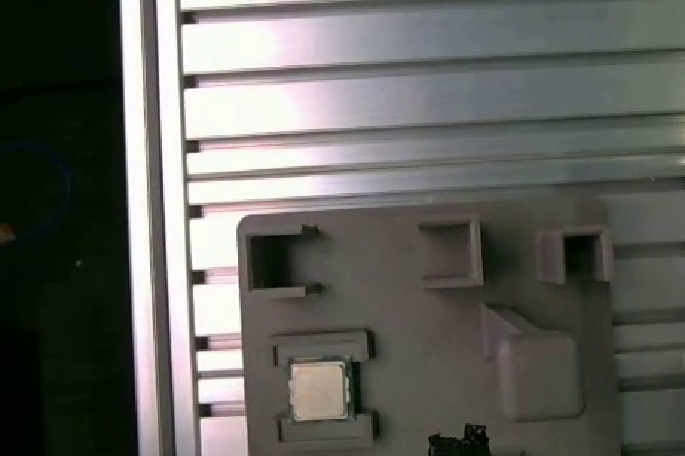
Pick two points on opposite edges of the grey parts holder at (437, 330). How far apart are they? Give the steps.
Real size ≈ 21.6 cm
Edges: (246, 371), (610, 346)
Apparent size = √((610 − 246)² + (371 − 346)²) = 365 px
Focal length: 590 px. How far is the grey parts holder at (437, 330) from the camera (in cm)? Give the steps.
Distance from the camera = focal length × real size ÷ apparent size = 590 × 21.6 ÷ 365 = 34.9 cm
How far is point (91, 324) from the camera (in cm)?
119.1
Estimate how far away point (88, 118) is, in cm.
120.3
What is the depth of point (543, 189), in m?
0.357
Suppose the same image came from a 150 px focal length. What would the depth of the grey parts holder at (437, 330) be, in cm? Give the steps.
Distance from the camera = focal length × real size ÷ apparent size = 150 × 21.6 ÷ 365 = 8.9 cm
